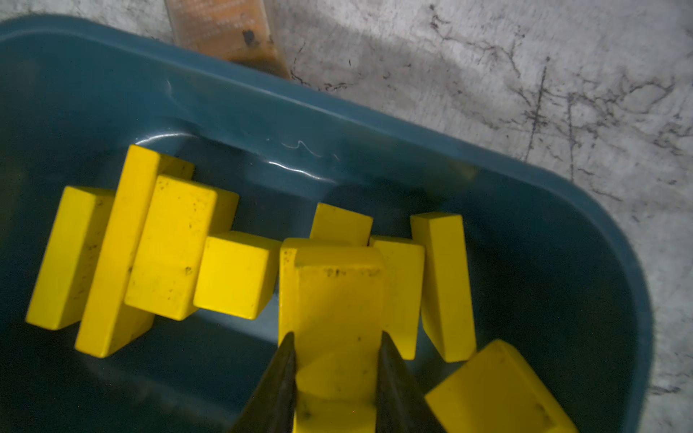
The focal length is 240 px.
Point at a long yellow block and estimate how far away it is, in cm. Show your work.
Pixel: (191, 208)
Opposite edges: (163, 315), (199, 183)
Apparent size = √((199 - 163)² + (315 - 183)²) = 137 px
Physical size ≈ 5.8 cm
Depth = focal length × physical size / apparent size = 240 × 5.8 / 137 = 10.2 cm
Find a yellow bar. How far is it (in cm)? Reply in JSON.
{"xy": [494, 397], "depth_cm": 9.5}
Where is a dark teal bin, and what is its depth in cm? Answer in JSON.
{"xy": [99, 89], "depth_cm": 9.8}
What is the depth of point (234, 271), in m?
0.11
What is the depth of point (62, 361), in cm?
12.5
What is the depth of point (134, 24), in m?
0.14
